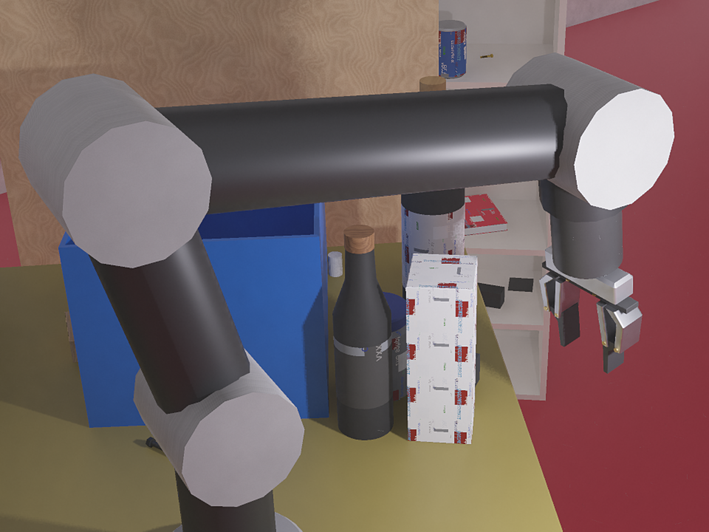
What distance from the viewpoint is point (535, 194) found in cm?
286.7

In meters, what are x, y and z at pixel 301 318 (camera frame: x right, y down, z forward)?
(-0.055, 0.055, 1.200)

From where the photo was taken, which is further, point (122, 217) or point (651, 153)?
point (651, 153)

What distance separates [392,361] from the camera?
124.9cm

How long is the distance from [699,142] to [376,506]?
339.7cm

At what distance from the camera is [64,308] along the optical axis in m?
1.489

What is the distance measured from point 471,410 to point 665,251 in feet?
8.027

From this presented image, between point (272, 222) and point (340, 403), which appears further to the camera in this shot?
point (272, 222)

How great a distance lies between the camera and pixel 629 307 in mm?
1057

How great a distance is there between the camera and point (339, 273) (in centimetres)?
153.8

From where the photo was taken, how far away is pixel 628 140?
95.3 centimetres

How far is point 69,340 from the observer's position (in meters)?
1.420

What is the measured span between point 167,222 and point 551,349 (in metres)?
2.343

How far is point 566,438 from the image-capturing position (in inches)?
106.09

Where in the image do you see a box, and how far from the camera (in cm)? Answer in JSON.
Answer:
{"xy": [441, 347], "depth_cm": 115.8}

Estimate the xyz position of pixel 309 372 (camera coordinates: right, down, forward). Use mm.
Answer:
(-47, 113, 1232)

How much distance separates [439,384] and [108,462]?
1.153 ft

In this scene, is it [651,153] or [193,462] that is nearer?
[193,462]
